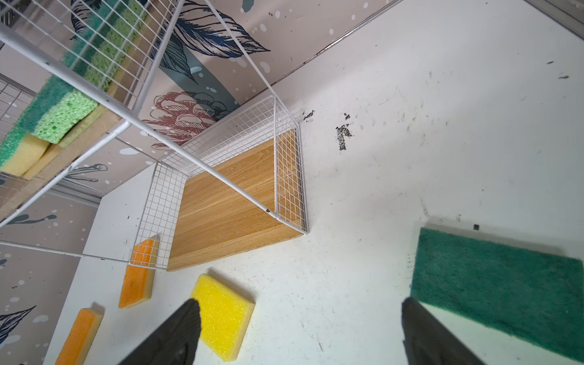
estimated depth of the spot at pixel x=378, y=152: 31 cm
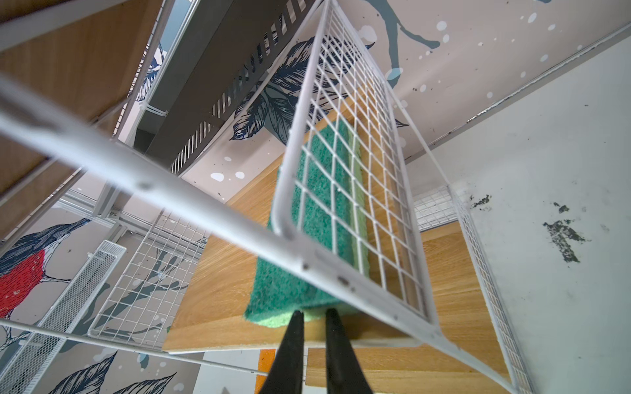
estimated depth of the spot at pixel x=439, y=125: 44 cm
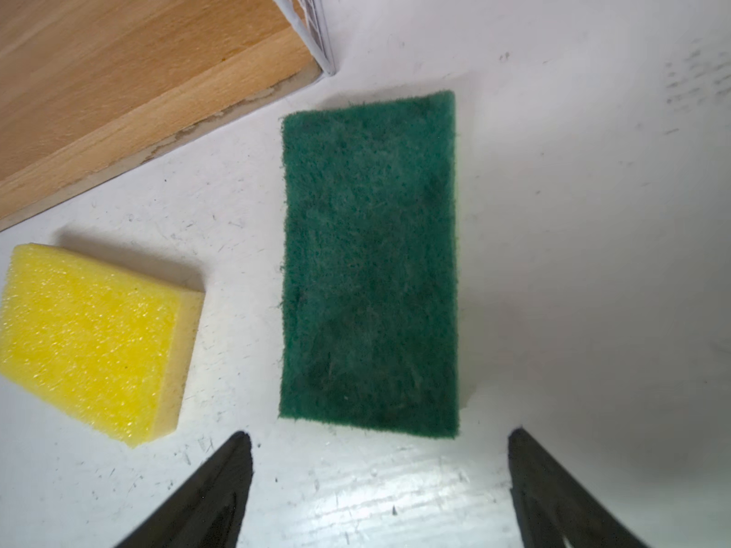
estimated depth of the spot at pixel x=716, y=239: 10 cm
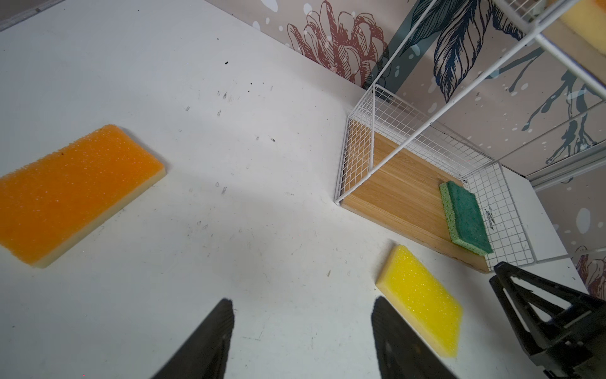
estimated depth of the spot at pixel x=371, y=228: 32 cm
